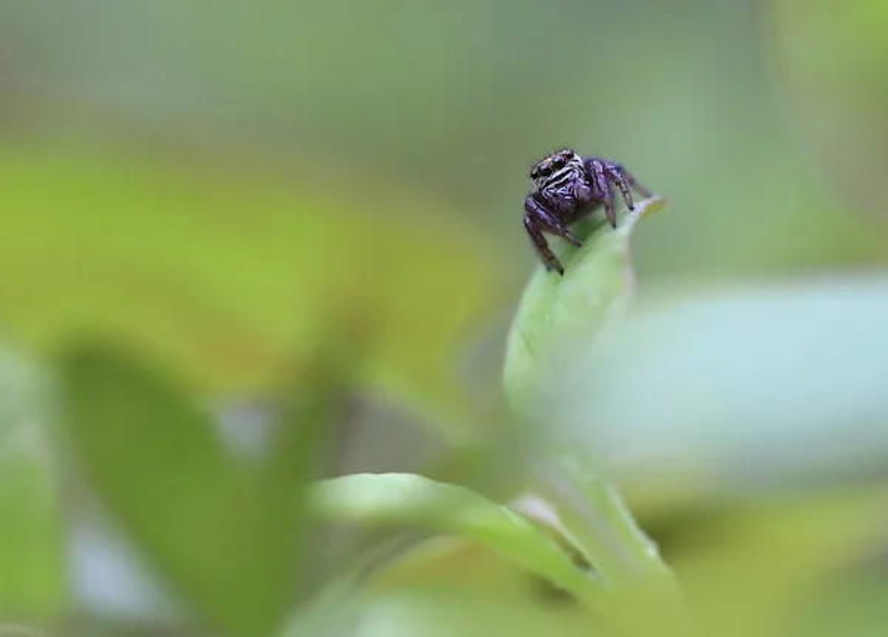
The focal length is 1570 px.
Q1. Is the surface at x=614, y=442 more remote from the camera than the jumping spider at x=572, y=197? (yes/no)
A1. No.

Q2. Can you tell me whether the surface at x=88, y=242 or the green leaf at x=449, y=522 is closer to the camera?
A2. It's the green leaf at x=449, y=522.

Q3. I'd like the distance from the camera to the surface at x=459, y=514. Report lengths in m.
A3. It's 0.072 meters away.

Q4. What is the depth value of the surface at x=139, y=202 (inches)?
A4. It's 4.6 inches away.

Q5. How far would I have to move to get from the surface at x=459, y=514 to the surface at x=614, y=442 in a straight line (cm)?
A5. Just about 0.8 centimeters.

